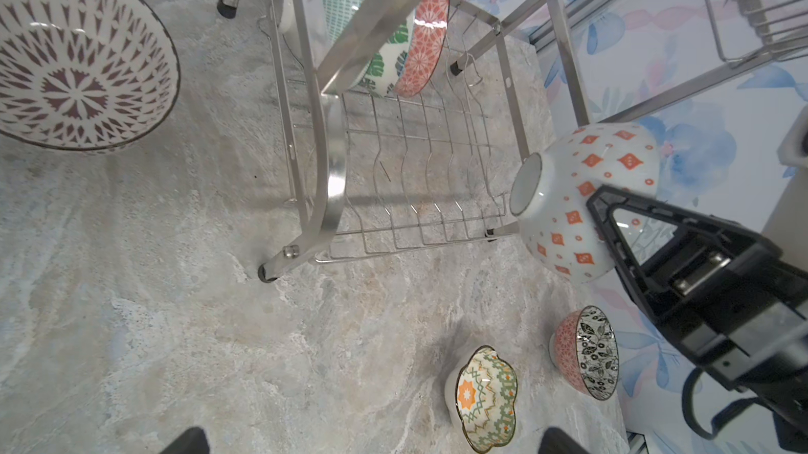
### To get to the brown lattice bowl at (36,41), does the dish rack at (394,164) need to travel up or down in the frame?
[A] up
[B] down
[A] up

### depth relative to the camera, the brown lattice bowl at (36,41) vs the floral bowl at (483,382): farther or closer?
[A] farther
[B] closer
[B] closer

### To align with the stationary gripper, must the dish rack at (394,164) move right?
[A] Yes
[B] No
[B] No

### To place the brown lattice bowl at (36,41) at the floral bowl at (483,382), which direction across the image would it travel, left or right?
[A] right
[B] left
[A] right

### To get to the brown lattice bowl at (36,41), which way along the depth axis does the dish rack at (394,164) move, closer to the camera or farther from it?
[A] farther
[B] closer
[B] closer

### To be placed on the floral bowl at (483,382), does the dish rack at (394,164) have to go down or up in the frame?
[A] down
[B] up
[A] down

